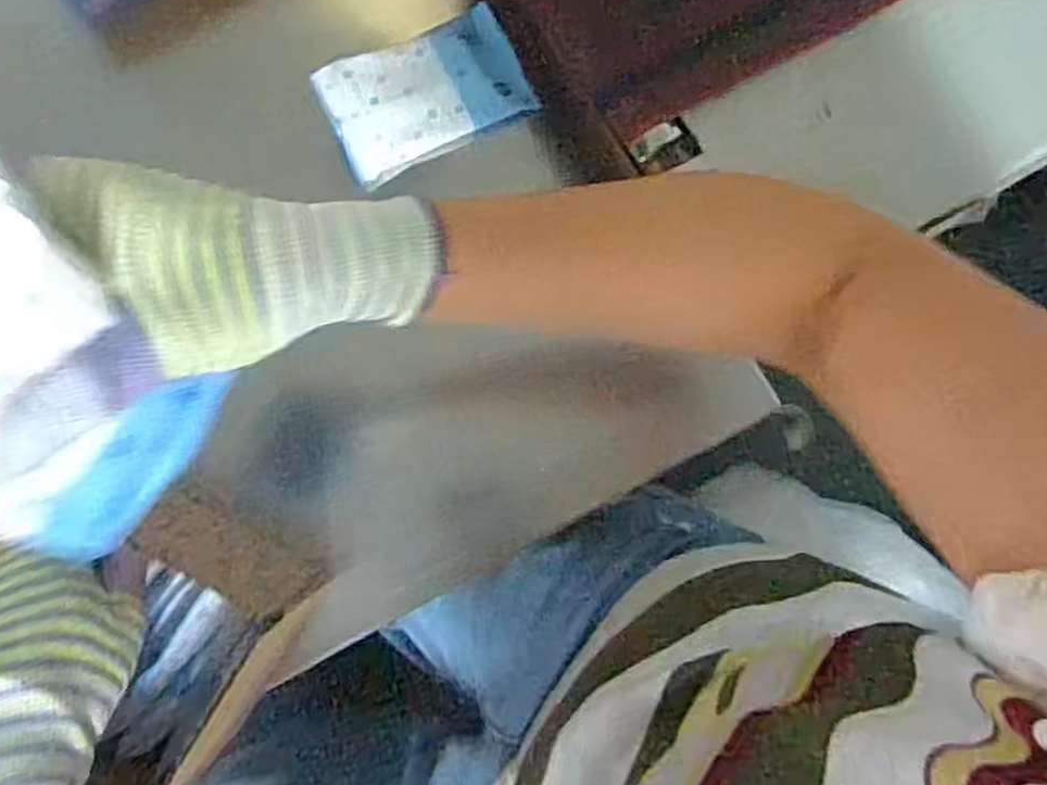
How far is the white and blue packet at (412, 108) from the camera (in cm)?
54.5
